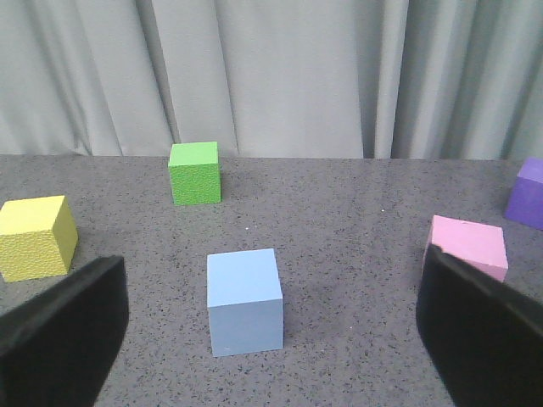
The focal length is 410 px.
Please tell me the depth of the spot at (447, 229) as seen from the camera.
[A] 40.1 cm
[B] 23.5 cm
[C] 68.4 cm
[A] 40.1 cm

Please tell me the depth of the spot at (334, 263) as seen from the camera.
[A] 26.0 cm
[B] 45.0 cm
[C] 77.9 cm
[B] 45.0 cm

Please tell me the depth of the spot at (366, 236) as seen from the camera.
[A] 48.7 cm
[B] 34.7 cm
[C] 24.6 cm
[A] 48.7 cm

